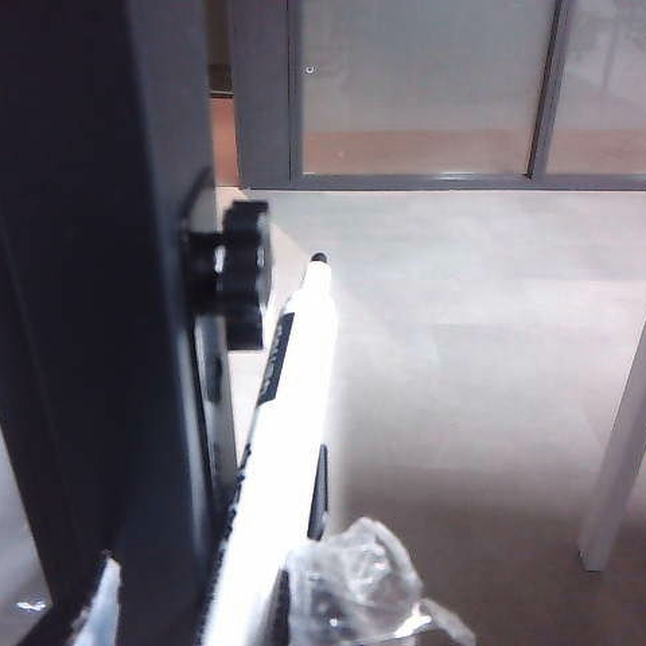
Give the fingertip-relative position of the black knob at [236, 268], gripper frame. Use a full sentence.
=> Seen from the gripper's frame, the fingertips reach the black knob at [236, 268] by moving 0.5 centimetres to the right, 4.3 centimetres up and 1.5 centimetres forward.
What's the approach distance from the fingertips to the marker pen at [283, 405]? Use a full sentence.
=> Along the gripper's pointing direction, the marker pen at [283, 405] lies ahead of the fingertips by 4.3 centimetres.
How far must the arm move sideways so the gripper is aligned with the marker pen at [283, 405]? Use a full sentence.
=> With respect to the gripper tips, the lateral displacement of the marker pen at [283, 405] is 1.2 centimetres to the right.
